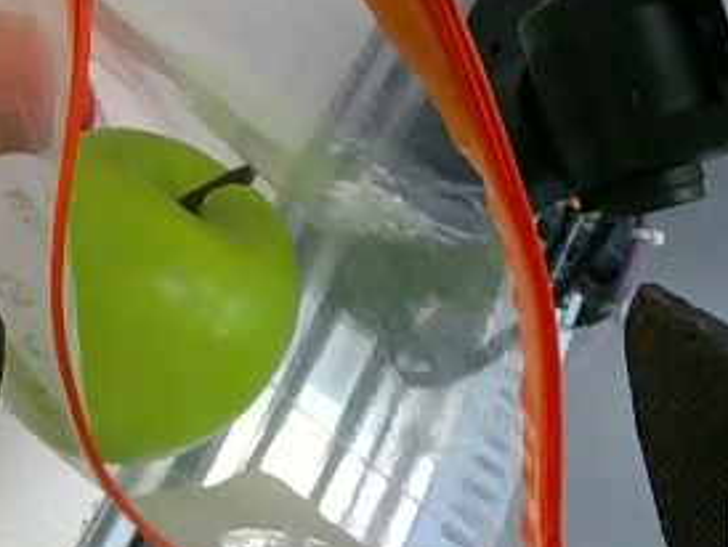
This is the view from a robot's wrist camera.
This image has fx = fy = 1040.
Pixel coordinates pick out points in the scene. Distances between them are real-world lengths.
The distance of pixel 227,134 from pixel 197,317 is about 196 mm.
The distance of pixel 548,3 from pixel 341,192 is about 120 mm.
Weighing pixel 394,134 against pixel 96,503 for camera distance, the nearer is pixel 96,503.
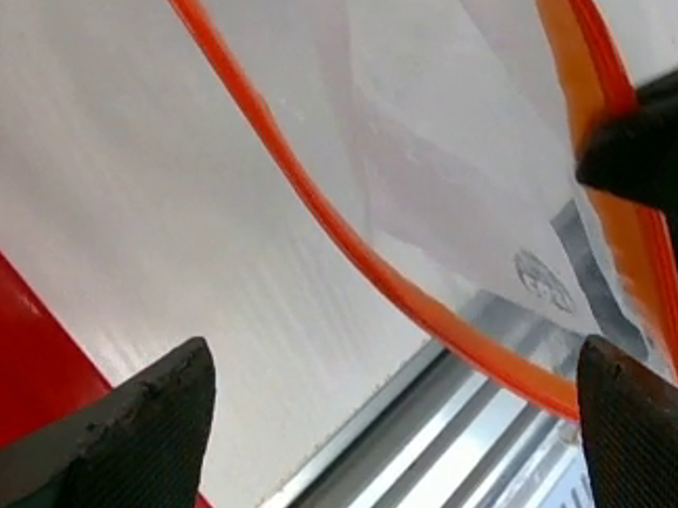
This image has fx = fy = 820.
The distance of pixel 241,251 from pixel 668,55 is about 335 mm.
The distance of pixel 243,185 from pixel 139,385 is about 175 mm.
Weighing pixel 243,185 against pixel 668,55 for camera distance, the nearer is pixel 243,185.
